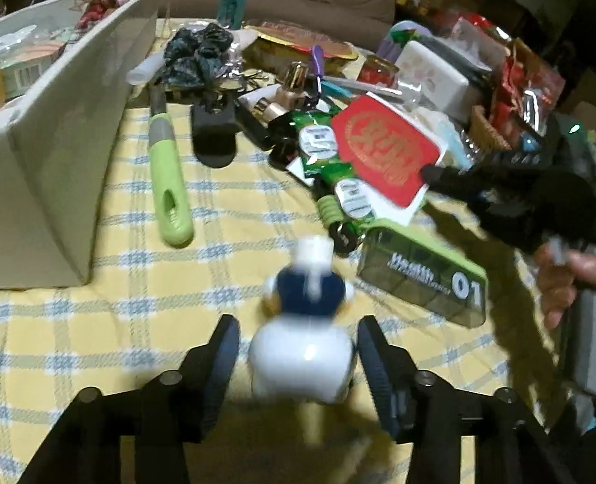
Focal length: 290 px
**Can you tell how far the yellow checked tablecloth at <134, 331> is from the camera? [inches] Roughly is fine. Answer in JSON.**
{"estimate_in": 5}

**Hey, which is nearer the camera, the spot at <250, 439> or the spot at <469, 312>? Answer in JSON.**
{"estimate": "spot at <250, 439>"}

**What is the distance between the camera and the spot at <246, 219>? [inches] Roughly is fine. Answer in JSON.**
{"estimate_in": 7}

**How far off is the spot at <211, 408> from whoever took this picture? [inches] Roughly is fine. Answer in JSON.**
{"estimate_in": 3}

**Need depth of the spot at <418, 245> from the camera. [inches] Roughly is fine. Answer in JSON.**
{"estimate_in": 7}

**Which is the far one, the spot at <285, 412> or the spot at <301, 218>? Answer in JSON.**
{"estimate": "spot at <301, 218>"}

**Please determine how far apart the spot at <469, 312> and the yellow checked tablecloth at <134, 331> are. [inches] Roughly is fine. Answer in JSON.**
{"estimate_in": 8}

